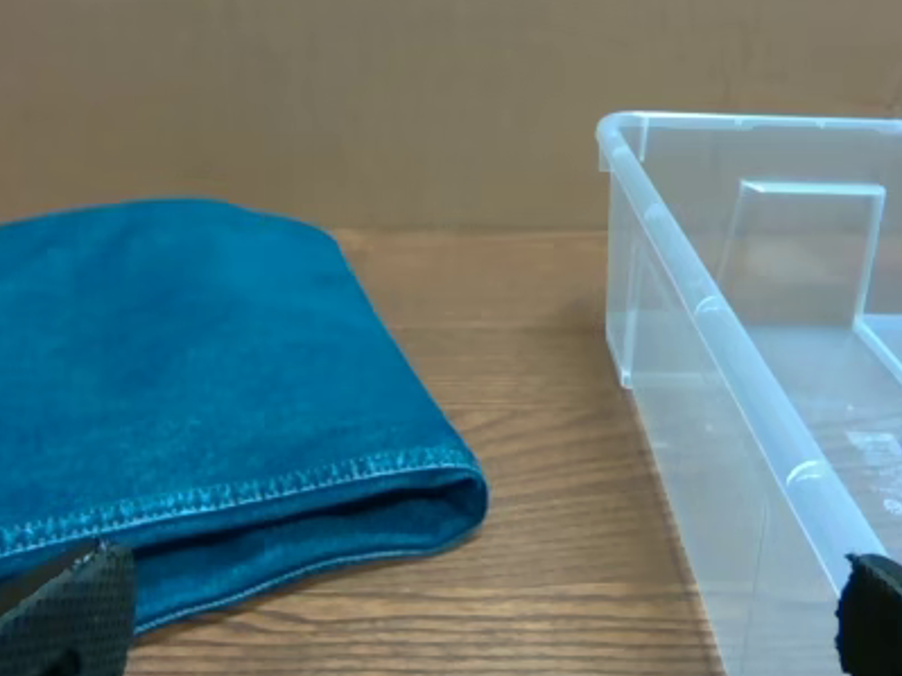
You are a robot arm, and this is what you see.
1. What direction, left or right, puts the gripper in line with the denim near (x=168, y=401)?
The answer is left.
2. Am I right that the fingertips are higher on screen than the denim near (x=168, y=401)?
No.
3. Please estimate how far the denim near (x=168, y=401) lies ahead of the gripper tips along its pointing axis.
It's 19.3cm.
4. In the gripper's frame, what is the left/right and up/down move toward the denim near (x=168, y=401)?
Shift 13.4cm left and 9.4cm down.
